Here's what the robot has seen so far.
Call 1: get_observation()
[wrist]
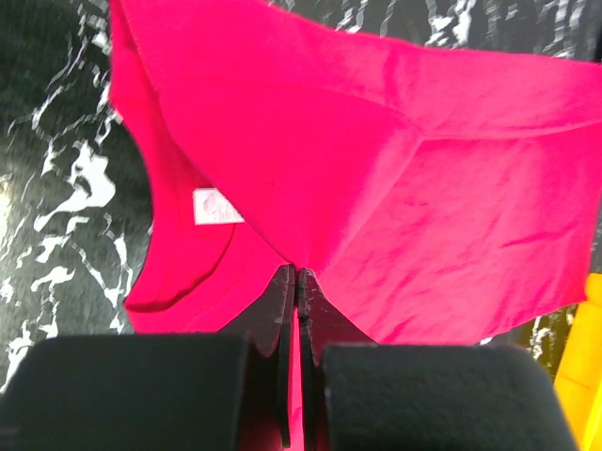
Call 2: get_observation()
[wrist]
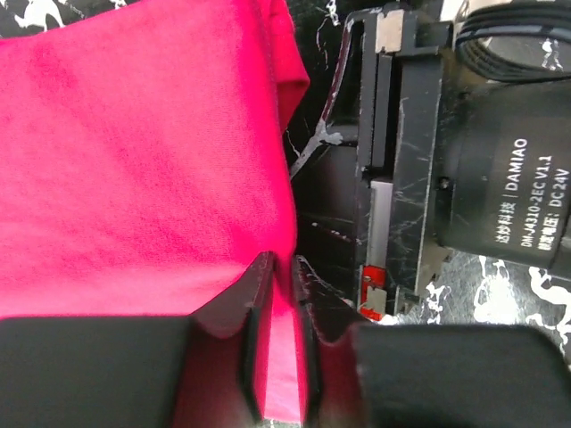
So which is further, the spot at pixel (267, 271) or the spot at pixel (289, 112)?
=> The spot at pixel (289, 112)
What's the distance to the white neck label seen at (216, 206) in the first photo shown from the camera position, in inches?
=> 10.5 in
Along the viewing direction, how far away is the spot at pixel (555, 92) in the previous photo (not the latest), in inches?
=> 17.6 in
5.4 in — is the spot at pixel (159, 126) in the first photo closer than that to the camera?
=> No
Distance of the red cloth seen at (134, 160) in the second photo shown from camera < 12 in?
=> Yes
